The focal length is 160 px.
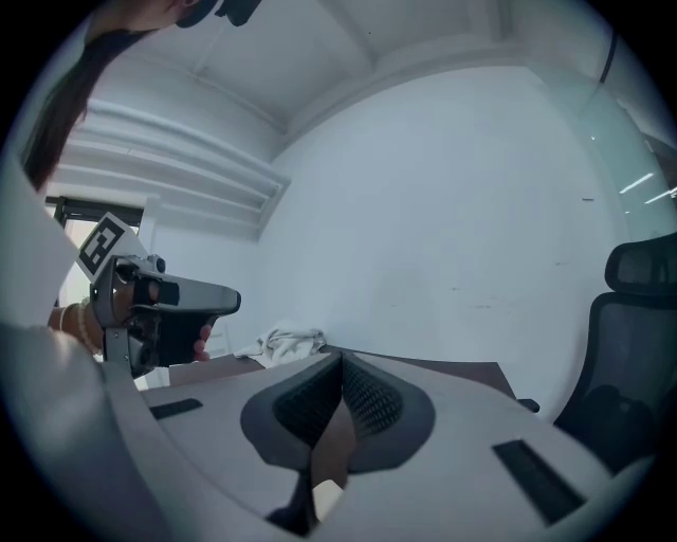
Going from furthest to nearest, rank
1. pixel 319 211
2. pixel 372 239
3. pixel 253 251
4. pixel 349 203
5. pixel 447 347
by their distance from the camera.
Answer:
pixel 253 251 → pixel 319 211 → pixel 349 203 → pixel 372 239 → pixel 447 347

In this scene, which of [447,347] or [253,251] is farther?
[253,251]

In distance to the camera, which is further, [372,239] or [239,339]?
[239,339]

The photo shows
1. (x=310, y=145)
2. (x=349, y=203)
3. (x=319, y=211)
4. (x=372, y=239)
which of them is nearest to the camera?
(x=372, y=239)

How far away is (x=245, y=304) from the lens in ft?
5.046

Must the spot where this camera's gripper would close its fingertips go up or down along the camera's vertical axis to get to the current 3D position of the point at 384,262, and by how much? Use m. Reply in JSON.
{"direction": "up", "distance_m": 0.111}

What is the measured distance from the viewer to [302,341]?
0.743 metres

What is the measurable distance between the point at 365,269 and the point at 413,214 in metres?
0.392

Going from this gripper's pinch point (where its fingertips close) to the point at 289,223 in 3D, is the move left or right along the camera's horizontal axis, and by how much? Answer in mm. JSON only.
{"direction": "left", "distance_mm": 445}

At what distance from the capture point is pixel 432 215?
2.318ft

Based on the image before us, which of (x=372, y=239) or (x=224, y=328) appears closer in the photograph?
(x=372, y=239)

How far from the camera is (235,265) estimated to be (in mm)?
1505

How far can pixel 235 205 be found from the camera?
1.522 m

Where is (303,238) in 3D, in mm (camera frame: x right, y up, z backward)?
(-291, 271, -1235)

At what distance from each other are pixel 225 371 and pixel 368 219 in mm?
1082

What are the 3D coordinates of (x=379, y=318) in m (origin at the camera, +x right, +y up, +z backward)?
(0.211, -0.242, -0.826)

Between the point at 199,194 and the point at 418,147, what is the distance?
74.16 inches

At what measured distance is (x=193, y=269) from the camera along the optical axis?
1151 millimetres

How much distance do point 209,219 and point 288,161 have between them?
1041mm

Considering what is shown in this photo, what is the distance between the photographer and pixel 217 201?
1357mm

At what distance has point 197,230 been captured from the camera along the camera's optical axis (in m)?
1.199

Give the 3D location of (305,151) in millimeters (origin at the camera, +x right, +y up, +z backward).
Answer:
(-347, 1216, -1368)

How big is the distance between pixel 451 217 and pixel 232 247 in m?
1.863

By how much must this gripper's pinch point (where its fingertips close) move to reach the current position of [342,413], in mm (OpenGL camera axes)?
(14, -359, -274)

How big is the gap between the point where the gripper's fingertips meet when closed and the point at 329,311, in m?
0.940

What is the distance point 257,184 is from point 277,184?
204mm

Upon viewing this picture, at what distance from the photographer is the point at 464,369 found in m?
0.517
